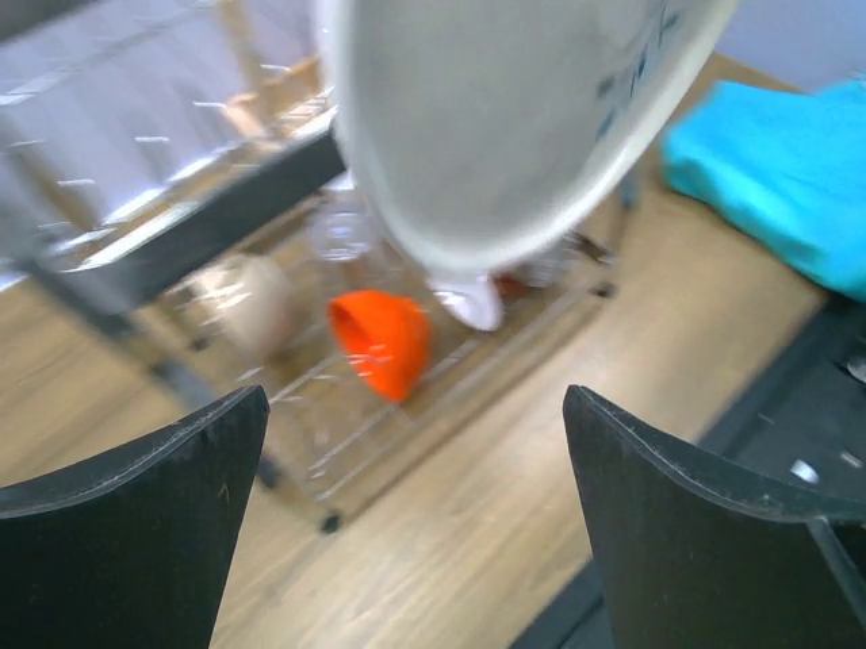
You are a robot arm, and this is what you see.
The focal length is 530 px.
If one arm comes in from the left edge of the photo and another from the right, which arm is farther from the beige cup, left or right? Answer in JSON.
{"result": "right"}

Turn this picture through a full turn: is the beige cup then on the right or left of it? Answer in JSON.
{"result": "left"}

